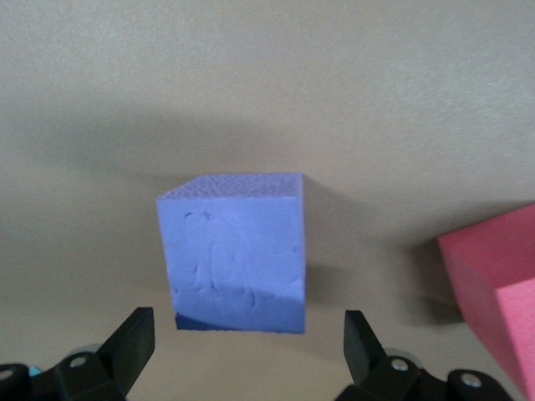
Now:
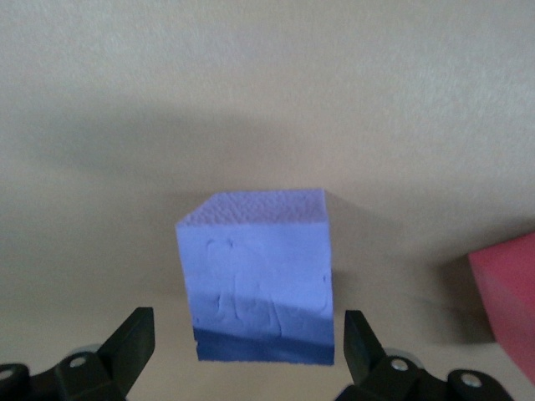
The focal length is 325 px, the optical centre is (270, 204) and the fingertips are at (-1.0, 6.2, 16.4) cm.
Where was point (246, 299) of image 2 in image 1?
[221, 270]
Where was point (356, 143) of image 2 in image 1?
[332, 129]
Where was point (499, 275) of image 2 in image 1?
[467, 257]
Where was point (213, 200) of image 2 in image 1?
[195, 181]
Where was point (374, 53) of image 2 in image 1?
[349, 43]
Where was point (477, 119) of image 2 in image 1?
[445, 107]
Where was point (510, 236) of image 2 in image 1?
[477, 219]
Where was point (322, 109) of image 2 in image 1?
[300, 96]
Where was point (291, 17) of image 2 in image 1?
[271, 7]
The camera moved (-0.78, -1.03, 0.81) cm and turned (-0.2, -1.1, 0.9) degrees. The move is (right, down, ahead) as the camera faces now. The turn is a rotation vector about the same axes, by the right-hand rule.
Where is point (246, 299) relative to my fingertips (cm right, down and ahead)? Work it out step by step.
In image 1: (221, 270)
Lens distortion: small
Without the rotation = (221, 270) rotated by (0.2, 1.1, -0.9) degrees = (228, 269)
Disparity in y = 269 - 299 = -30 px
Pixels from centre = 269 - 204 = 65 px
Depth = (focal length · move down - pixels from centre · move ahead) / disparity = (325 · (-1.03) - 65 · 0.81) / (-30) = (-334.75 - 52.65) / (-30) = -387.4 / (-30) = 12.9 cm
Right of the camera = (x - centre x) · depth / focal length = (246 - 270) · 12.9 / 325 = -1.0 cm
Down from the camera = (y - centre y) · depth / focal length = (299 - 204) · 12.9 / 325 = 3.8 cm
Offset = (right, down, depth) - fingertips = (-1.0, 3.8, 12.9) - (-1.0, 6.2, 16.4) = (0.0, -2.4, -3.5) cm
Would closing now pinch that exact spot? no
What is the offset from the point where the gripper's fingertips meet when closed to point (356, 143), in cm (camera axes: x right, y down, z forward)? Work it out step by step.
In image 1: (332, 129)
Lens distortion: small
Without the rotation = (332, 129) rotated by (0.2, 1.1, -0.9) degrees = (337, 126)
Disparity in x = 337 - 356 = -19 px
Pixels from centre = 337 - 270 = 67 px
Depth = (focal length · move right - pixels from centre · move ahead) / disparity = (325 · (-0.78) - 67 · 0.81) / (-19) = (-253.5 - 54.27) / (-19) = -307.77 / (-19) = 16.2 cm
Right of the camera = (x - centre x) · depth / focal length = (356 - 270) · 16.2 / 325 = 4.3 cm
Down from the camera = (y - centre y) · depth / focal length = (143 - 204) · 16.2 / 325 = -3.0 cm
Offset = (right, down, depth) - fingertips = (4.3, -3.0, 16.2) - (-1.0, 6.2, 16.4) = (5.3, -9.2, -0.2) cm
Would closing now pinch that exact spot? no
